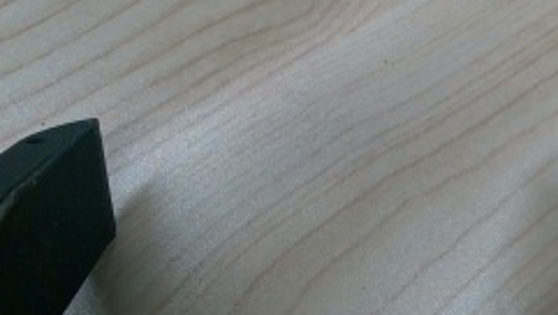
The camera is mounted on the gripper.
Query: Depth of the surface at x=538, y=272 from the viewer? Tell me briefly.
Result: 83 millimetres or so.
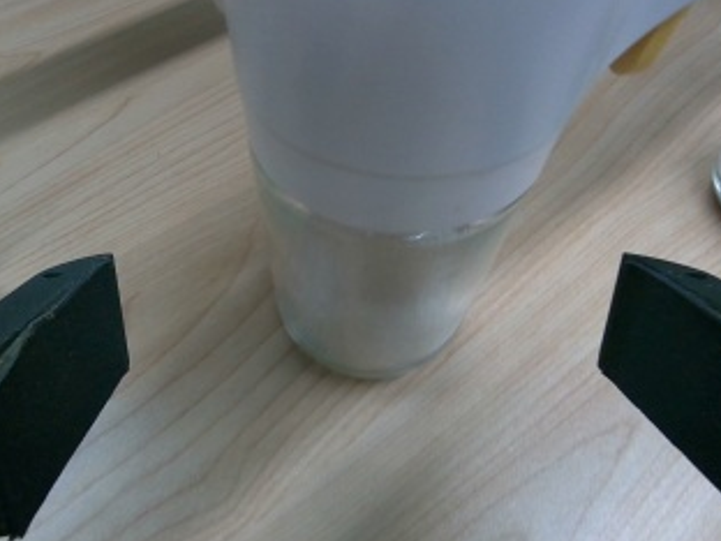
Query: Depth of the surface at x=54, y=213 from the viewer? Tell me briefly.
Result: 157 millimetres or so.
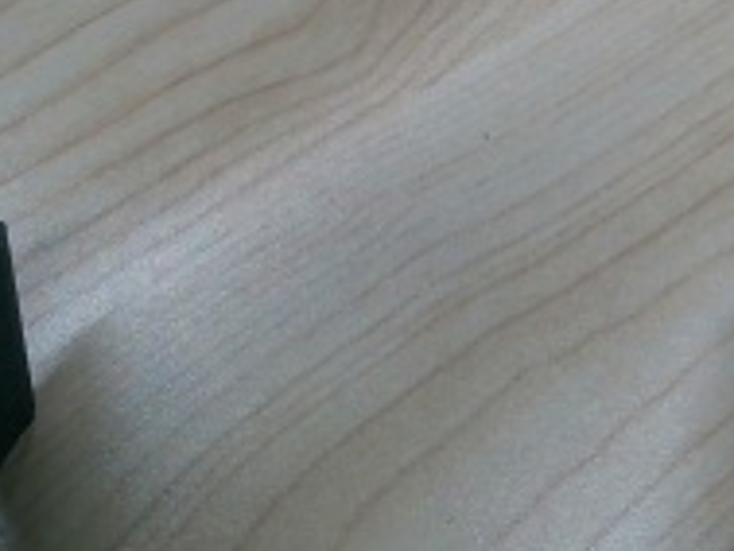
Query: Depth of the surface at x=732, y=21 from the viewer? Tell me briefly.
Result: 107 millimetres or so.
